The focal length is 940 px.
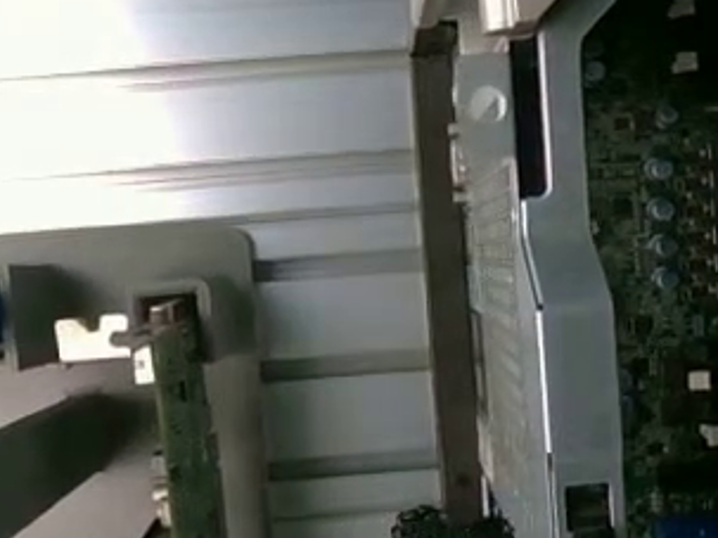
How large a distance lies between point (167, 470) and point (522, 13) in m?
0.17

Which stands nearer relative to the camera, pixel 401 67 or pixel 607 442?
pixel 607 442

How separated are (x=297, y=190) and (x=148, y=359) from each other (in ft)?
0.35

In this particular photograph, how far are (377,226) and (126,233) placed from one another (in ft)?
0.32

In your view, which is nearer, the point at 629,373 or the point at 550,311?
the point at 550,311

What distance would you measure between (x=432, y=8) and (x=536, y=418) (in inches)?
5.54

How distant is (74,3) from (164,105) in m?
0.05

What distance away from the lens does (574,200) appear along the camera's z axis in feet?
0.71

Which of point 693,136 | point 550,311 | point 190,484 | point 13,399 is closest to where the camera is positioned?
point 550,311

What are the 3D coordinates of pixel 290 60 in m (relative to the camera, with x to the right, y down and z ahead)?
(-0.027, -0.082, 0.368)

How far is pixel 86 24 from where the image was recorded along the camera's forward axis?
372 millimetres

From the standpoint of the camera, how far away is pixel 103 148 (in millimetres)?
373

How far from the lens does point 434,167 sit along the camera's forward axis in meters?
0.35

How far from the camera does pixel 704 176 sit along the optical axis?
347 millimetres

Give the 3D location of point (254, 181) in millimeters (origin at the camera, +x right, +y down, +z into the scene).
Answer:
(-41, -34, 370)

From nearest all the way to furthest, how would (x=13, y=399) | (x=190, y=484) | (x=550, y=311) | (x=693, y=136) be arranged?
(x=550, y=311)
(x=190, y=484)
(x=693, y=136)
(x=13, y=399)

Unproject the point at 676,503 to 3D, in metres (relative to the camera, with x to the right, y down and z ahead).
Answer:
(0.121, 0.089, 0.350)

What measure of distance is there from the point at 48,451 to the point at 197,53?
0.532 ft

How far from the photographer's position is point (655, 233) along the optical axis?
13.69 inches

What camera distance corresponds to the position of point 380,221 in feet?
1.21

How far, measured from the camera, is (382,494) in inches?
14.58

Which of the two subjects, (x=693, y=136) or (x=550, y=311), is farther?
(x=693, y=136)

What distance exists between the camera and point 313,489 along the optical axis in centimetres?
37.2
